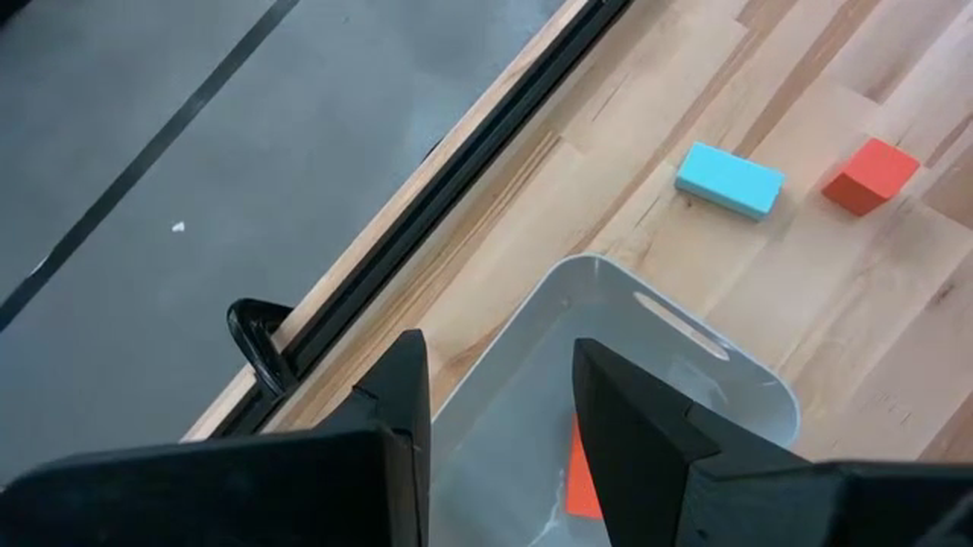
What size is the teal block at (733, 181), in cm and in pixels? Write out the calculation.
Physical size ≈ 6.1 cm
Opposite edges: (683, 161), (775, 198)
Apparent size = √((775 - 683)² + (198 - 161)²) = 99 px
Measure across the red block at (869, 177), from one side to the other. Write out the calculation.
Physical size ≈ 3.2 cm
Opposite edges: (850, 158), (890, 198)
Apparent size = √((890 - 850)² + (198 - 158)²) = 57 px
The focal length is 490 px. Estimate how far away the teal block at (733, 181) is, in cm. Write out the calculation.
Distance = focal length × physical size / apparent size = 490 × 6.1 / 99 = 30.2 cm
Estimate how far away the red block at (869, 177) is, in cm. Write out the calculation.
Distance = focal length × physical size / apparent size = 490 × 3.2 / 57 = 27.5 cm
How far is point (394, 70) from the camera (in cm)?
146.0
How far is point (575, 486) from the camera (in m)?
0.28
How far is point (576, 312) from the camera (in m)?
0.33
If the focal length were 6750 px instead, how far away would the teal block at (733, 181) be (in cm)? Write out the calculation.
Distance = focal length × physical size / apparent size = 6750 × 6.1 / 99 = 415.9 cm
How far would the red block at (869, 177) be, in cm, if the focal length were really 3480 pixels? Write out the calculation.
Distance = focal length × physical size / apparent size = 3480 × 3.2 / 57 = 195.4 cm
